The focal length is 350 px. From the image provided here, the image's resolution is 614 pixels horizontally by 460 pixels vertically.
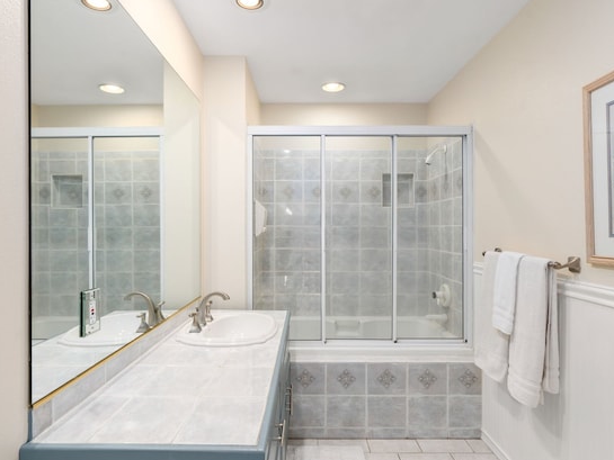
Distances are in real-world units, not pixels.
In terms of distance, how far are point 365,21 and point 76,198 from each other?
5.70 ft

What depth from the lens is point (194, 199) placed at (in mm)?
2102

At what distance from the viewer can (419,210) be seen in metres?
2.59

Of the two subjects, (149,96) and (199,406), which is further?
(149,96)

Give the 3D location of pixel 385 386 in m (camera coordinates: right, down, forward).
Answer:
(0.50, 1.00, 2.27)

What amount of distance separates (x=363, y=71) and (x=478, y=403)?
7.87 ft

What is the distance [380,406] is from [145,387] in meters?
1.62

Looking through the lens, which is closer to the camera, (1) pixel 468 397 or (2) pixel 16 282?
(2) pixel 16 282

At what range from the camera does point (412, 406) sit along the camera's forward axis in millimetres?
2273

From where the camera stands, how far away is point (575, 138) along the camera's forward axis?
1.51m

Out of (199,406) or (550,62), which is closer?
(199,406)

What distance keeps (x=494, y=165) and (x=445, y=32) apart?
838 mm

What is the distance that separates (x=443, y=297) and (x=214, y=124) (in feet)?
6.62

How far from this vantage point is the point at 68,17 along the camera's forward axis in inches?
40.1

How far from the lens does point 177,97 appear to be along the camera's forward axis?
183cm

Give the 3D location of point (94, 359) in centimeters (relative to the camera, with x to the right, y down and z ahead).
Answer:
(-68, 41, 112)

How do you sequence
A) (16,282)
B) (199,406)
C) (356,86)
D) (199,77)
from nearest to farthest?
(16,282), (199,406), (199,77), (356,86)

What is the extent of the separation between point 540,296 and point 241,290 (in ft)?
5.46

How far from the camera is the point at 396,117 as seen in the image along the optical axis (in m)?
3.35

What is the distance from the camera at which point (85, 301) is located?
1.09 meters

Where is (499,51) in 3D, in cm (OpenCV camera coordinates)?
(112, -104, 208)

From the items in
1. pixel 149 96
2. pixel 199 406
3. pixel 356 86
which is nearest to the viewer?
pixel 199 406

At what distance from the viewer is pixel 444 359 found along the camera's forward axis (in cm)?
232
